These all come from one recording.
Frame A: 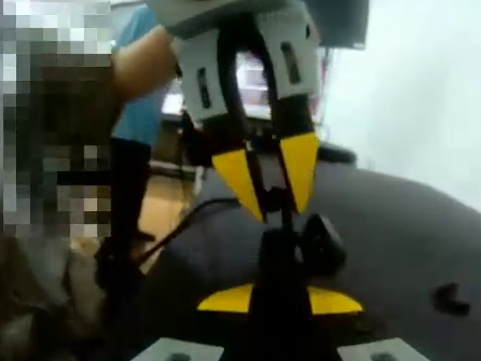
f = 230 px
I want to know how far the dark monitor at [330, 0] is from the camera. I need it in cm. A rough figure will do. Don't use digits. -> Fifty-two centimetres.
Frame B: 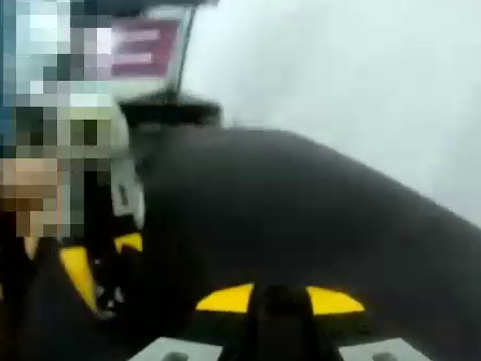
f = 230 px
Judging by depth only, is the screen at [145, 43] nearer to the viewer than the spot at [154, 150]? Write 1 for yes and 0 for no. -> 0
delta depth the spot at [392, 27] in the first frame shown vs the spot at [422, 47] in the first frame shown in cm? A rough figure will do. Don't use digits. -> Twenty centimetres.
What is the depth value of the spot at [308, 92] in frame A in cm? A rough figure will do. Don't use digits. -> Eleven centimetres.
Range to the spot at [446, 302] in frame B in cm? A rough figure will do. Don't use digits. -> Fourteen centimetres.
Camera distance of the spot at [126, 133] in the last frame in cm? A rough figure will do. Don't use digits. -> Eighteen centimetres.
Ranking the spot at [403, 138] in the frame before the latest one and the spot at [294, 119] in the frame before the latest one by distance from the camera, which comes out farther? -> The spot at [403, 138] in the frame before the latest one.
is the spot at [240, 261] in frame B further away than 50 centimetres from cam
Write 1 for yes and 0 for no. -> 0
